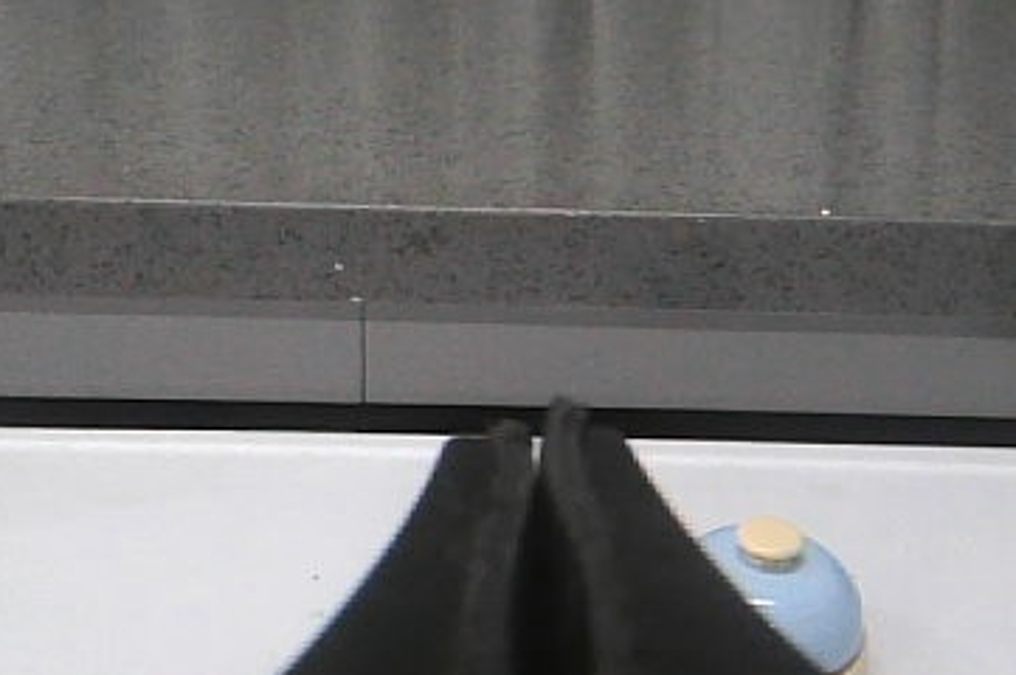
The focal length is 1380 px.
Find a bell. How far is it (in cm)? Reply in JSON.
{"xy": [789, 594], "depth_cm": 39.8}
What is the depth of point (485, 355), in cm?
54.8
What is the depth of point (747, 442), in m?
0.551
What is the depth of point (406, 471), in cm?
52.2
